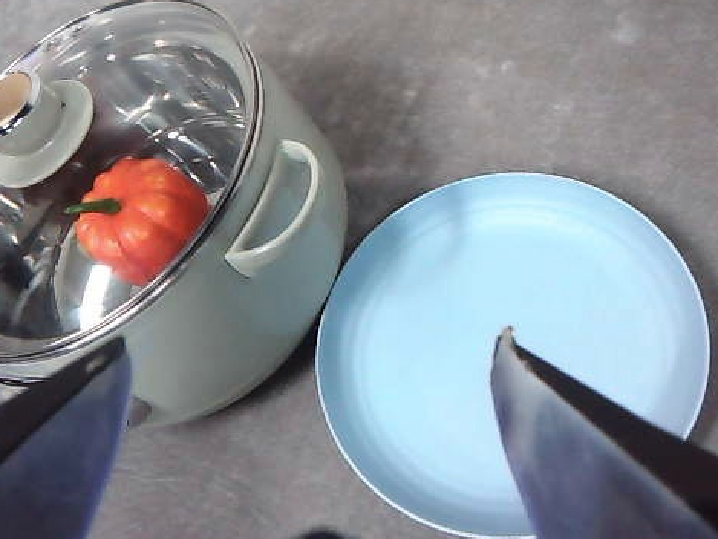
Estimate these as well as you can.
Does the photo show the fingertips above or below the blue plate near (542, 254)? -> The fingertips appear below the blue plate near (542, 254) in the photo.
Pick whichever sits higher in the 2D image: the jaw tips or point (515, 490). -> In the 2D image, the jaw tips appear higher than point (515, 490).
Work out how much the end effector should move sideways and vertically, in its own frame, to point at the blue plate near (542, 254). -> Go 13.2 centimetres to the right and 8.8 centimetres down.
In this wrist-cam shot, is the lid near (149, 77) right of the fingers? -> no
